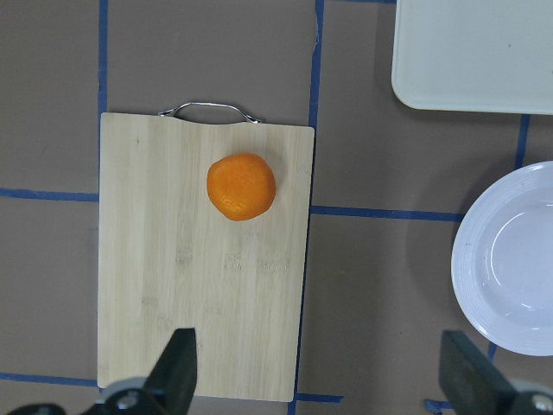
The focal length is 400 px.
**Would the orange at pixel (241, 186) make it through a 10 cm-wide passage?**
yes

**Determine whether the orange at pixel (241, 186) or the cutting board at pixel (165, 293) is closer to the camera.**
the orange

